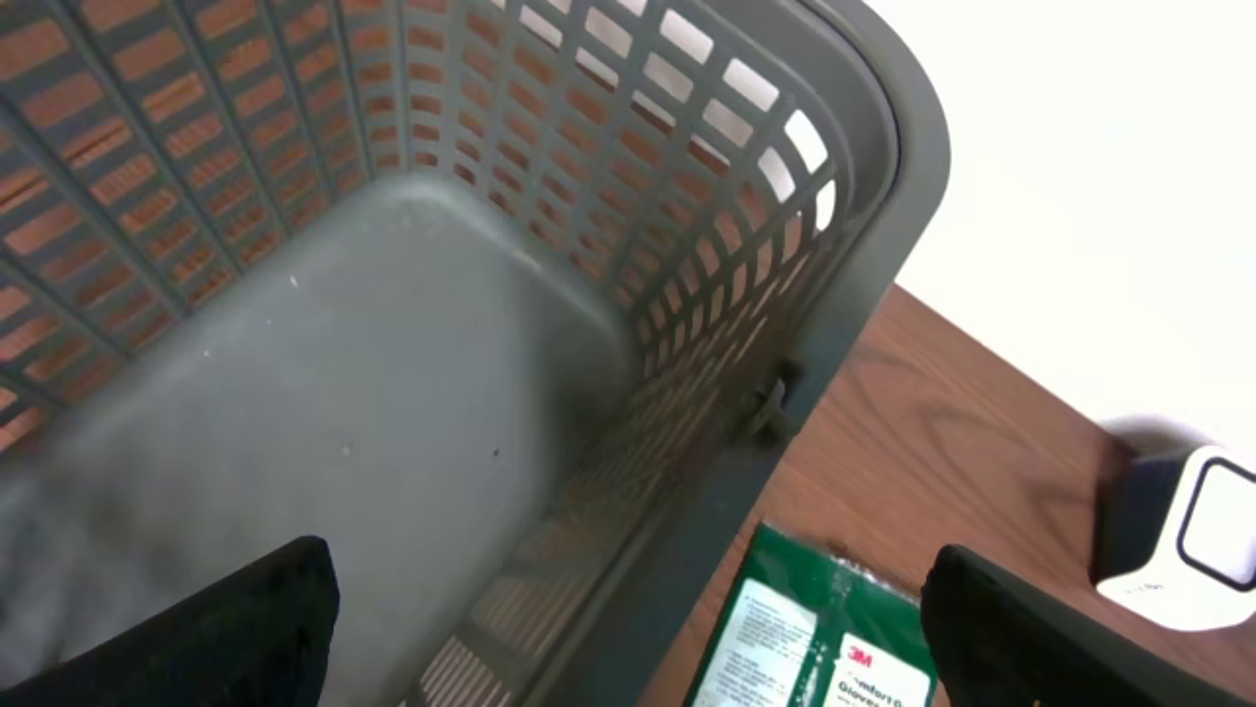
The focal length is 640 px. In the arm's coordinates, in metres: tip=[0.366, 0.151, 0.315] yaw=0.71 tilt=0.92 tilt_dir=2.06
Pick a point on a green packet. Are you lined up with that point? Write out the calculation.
Green packet: at (817, 645)
Where the gripper would land if lowered straight down: (481, 625)
Gap right in the picture ≈ 0.208 m
Gap up in the picture ≈ -0.008 m
Picture right, in the arm's axes = (cos(yaw), sin(yaw)) = (cos(0.71), sin(0.71)) = (0.758, 0.652)
Picture up, in the arm's axes = (-sin(yaw), cos(yaw)) = (-0.652, 0.758)
Move = gap right × picture right + gap up × picture up = 0.208 × (0.758, 0.652) + (-0.008) × (-0.652, 0.758) = (0.163, 0.130) m
Goal = tip + move = (0.366, 0.151) + (0.163, 0.130) = (0.529, 0.281) m
Distance to move = √(0.163² + 0.130²) = 0.208 m
Lined up (within 0.02 m)? 0.208 ≥ 0.02, so no
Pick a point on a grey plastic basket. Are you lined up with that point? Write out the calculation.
Grey plastic basket: at (599, 189)
Where the gripper would land if lowered straight down: (481, 625)
Gap right in the picture ≈ 0.035 m
Gap up in the picture ≈ 0.236 m
Picture right, in the arm's axes = (cos(yaw), sin(yaw)) = (cos(0.71), sin(0.71)) = (0.758, 0.652)
Picture up, in the arm's axes = (-sin(yaw), cos(yaw)) = (-0.652, 0.758)
Move = gap right × picture right + gap up × picture up = 0.035 × (0.758, 0.652) + 0.236 × (-0.652, 0.758) = (-0.127, 0.202) m
Goal = tip + move = (0.366, 0.151) + (-0.127, 0.202) = (0.239, 0.353) m
Distance to move = √((-0.127)² + 0.202²) = 0.239 m
Lined up (within 0.02 m)? 0.239 ≥ 0.02, so no
